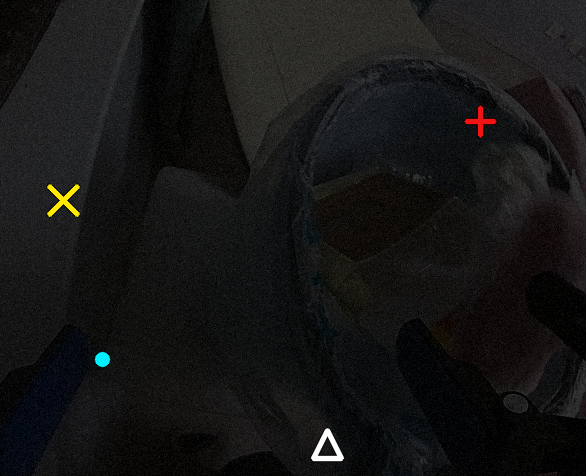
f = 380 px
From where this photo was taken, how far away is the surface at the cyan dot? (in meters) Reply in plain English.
0.388 metres or so.

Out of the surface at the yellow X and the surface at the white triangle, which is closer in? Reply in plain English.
The surface at the white triangle is nearer the lens.

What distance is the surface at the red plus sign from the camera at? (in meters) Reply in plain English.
0.245 metres.

